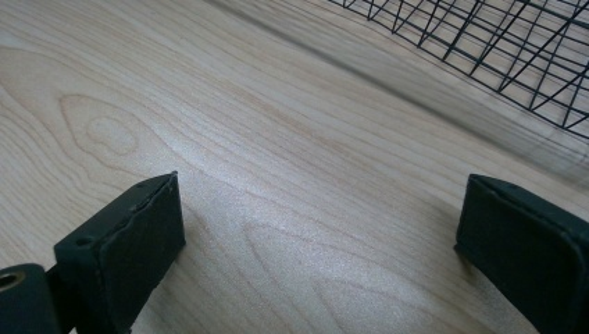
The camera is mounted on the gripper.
The depth at the table near (264, 125) is 11.8 cm.
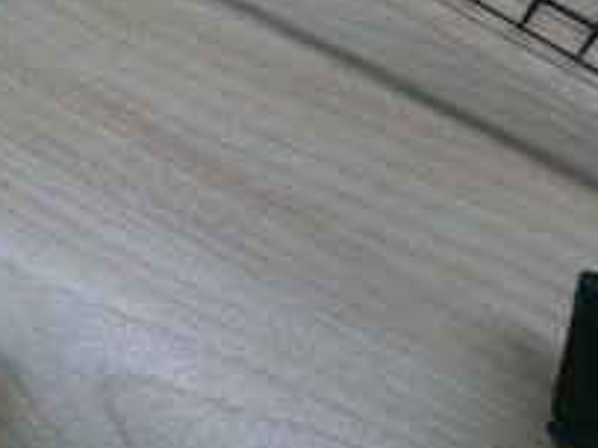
The depth at the spot at pixel (572, 399) is 8.9 cm.
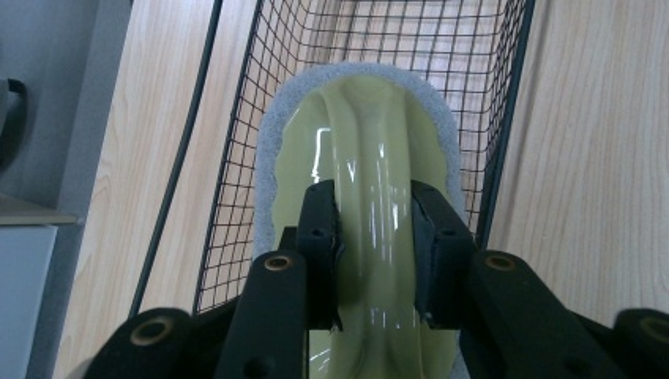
The depth at the spot at pixel (35, 280) is 116.7 cm.
